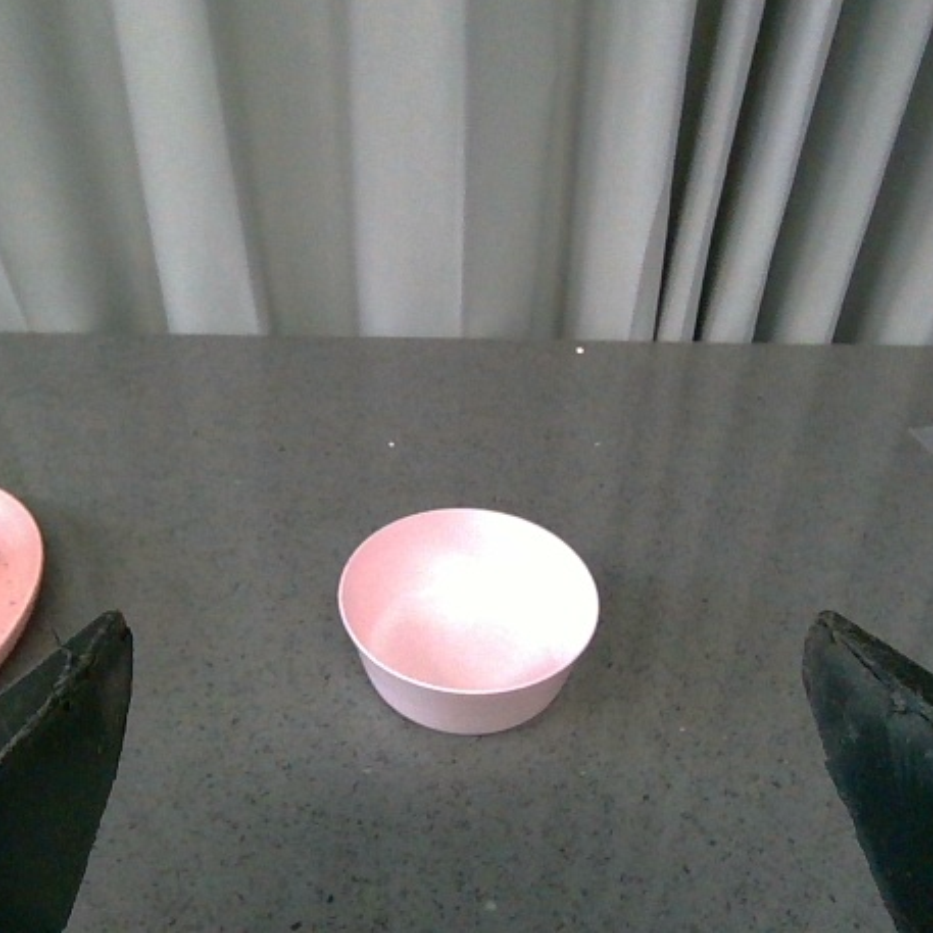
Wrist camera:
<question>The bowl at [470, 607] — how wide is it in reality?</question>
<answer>I'd put it at 0.120 m.</answer>
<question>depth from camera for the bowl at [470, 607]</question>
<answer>It's roughly 0.437 m from the lens.</answer>
